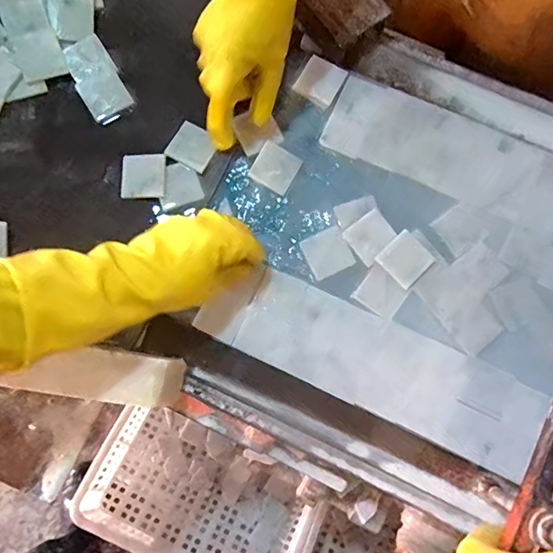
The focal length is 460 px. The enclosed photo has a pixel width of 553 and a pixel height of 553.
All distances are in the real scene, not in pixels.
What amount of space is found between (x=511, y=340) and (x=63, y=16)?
0.604 meters

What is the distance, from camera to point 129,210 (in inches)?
20.69

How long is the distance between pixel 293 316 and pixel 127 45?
0.366 m

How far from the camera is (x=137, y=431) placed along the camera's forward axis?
1.045m

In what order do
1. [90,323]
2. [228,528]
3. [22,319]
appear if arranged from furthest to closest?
[228,528], [90,323], [22,319]

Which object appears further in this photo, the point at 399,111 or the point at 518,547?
the point at 399,111

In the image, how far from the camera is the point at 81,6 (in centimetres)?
52.6

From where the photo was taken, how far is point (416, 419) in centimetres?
48.5

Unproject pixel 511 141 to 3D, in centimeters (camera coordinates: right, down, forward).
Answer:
(26.4, -15.2, 52.1)

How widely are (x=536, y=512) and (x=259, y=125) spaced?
17.33 inches

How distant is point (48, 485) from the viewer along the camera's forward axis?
0.477 meters

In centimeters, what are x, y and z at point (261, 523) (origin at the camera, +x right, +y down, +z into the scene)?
(-3.3, 53.6, 100.5)

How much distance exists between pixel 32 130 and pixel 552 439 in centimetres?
60.5

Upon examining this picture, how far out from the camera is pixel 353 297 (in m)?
0.513

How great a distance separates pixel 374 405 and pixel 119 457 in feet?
2.416

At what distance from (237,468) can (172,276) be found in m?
0.756

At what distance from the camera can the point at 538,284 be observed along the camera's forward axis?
50.5 centimetres

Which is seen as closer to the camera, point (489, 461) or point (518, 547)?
point (518, 547)

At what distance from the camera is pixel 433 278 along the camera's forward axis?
1.661 ft

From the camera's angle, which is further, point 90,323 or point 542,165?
point 542,165

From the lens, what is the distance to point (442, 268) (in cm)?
50.9

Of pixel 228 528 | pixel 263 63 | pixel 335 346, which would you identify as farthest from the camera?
pixel 228 528

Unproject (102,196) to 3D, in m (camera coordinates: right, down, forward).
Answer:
(-0.197, -0.091, 0.526)
